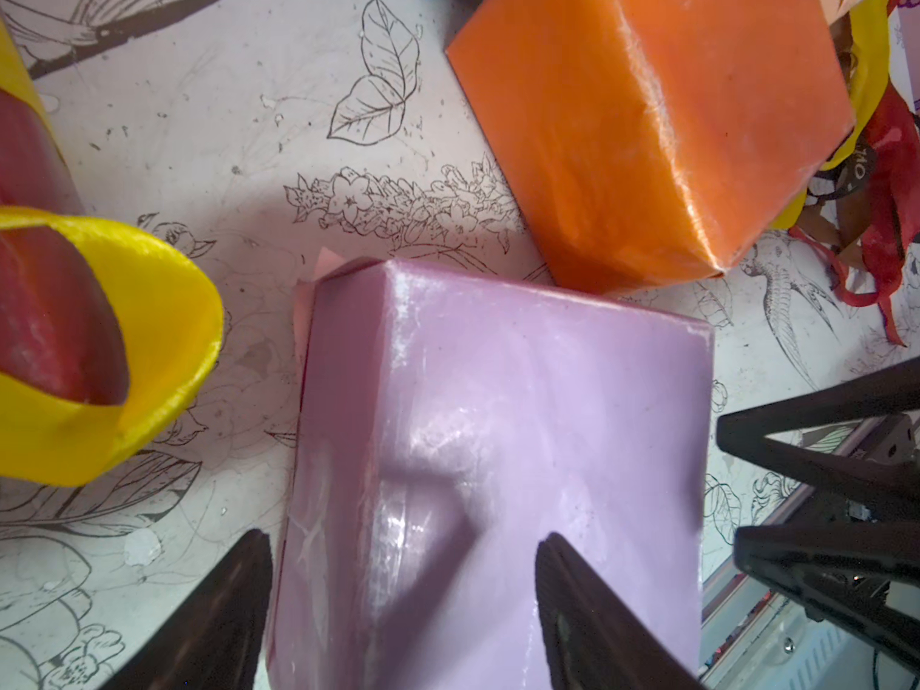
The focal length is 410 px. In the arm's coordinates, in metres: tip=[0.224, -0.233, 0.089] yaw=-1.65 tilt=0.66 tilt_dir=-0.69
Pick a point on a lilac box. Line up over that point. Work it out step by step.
Lilac box: at (505, 411)
Going straight down, the gripper lands at: (404, 553)
Error right in the image ≈ 0.029 m
Error up in the image ≈ 0.029 m
Image right, in the arm's axes = (cos(yaw), sin(yaw)) = (cos(-1.65), sin(-1.65)) = (-0.079, -0.997)
Image up, in the arm's axes = (-sin(yaw), cos(yaw)) = (0.997, -0.079)
Move = error right * image right + error up * image up = 0.029 * (-0.079, -0.997) + 0.029 * (0.997, -0.079) = (0.027, -0.031) m
New position = tip + move = (0.224, -0.233) + (0.027, -0.031) = (0.251, -0.264) m
Distance to move = sqrt(0.027^2 + (-0.031)^2) = 0.041 m
Lined up before moving (within 0.02 m)? 0.041 >= 0.02, so no
